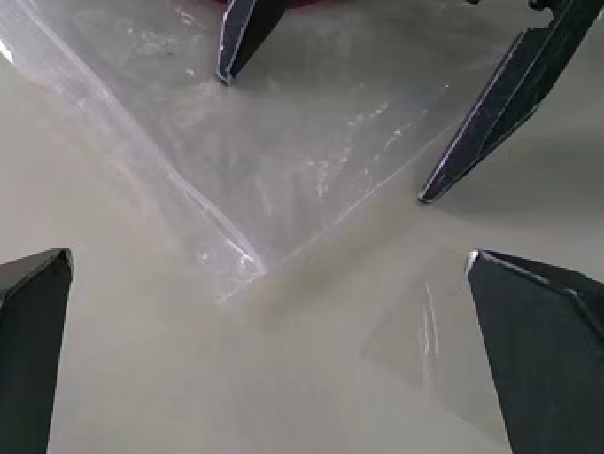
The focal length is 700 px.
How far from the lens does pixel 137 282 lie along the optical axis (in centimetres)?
17.5

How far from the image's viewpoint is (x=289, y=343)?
0.582 feet

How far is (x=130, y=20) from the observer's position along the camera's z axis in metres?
0.21

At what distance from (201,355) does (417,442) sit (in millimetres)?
57

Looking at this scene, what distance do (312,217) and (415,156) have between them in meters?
0.04

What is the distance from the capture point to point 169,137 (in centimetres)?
19.1

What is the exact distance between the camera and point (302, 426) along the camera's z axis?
169 millimetres

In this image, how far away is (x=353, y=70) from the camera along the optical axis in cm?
21.9

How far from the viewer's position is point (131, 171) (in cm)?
18.7

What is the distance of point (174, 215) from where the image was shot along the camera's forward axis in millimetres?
184

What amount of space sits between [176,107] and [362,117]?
55 mm

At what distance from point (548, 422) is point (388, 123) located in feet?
0.46

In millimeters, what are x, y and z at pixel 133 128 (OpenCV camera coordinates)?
(-47, -27, 191)

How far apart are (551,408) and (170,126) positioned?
13.6 centimetres

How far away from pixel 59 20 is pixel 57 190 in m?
0.06

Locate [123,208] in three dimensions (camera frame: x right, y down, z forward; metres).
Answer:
(-0.048, -0.005, 0.183)

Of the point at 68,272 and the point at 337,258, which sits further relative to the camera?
the point at 337,258

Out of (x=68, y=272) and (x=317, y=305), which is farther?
(x=317, y=305)

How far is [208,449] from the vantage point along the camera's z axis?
0.16 metres

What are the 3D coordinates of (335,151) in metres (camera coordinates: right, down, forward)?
(0.009, -0.022, 0.204)

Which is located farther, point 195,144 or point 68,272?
point 195,144
